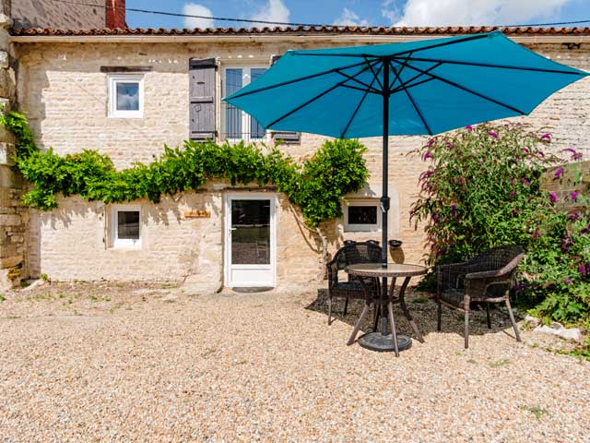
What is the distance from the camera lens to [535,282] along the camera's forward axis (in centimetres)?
447

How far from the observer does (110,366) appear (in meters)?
3.21

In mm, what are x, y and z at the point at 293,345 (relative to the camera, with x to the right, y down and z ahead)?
(-13, 1200, 3697)

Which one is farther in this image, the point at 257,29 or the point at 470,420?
the point at 257,29

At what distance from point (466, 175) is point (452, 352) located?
9.26ft

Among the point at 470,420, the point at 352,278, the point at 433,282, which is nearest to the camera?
the point at 470,420

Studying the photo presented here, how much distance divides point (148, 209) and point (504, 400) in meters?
6.05

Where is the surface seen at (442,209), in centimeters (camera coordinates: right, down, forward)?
(221, -19, 573)

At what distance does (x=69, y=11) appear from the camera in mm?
8570

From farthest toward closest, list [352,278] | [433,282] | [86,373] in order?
[433,282] → [352,278] → [86,373]

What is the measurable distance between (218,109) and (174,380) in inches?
204

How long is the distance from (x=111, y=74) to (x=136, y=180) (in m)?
2.07

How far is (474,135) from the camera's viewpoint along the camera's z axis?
567 centimetres

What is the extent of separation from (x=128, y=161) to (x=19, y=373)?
4496 mm

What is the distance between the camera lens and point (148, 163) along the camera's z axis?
22.6 ft

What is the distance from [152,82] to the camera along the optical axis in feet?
22.7

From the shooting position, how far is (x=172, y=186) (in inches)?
263

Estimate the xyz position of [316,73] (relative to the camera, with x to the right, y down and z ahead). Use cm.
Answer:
(17, -117, 302)

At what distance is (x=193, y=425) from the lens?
2.32 m

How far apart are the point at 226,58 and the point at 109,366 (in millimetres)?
5564

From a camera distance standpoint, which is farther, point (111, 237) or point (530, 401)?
point (111, 237)

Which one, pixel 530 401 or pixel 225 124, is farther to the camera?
pixel 225 124

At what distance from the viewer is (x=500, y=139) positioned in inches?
215
